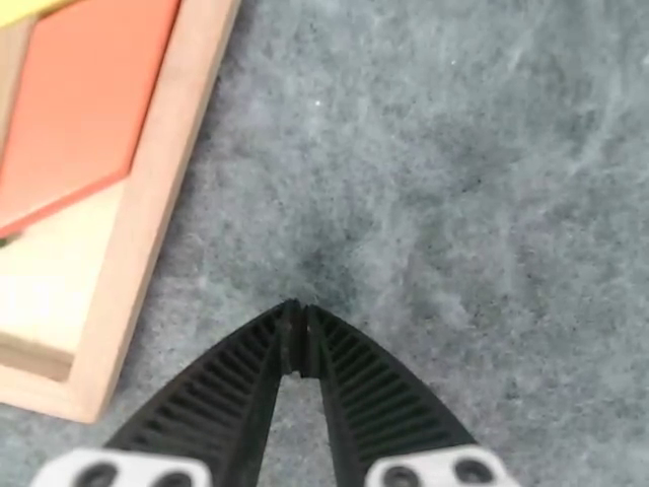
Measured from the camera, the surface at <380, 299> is 0.124 m away.
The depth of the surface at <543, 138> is 0.118 m.
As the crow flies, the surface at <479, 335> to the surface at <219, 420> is 0.076 m.
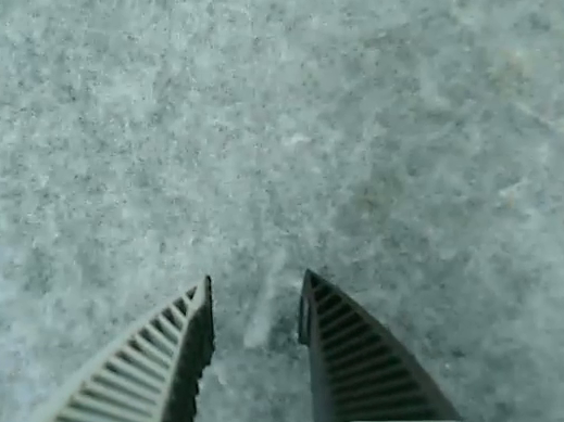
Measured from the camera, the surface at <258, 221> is 0.144 m away.
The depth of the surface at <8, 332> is 0.135 m.
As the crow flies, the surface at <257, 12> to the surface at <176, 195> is 0.064 m.
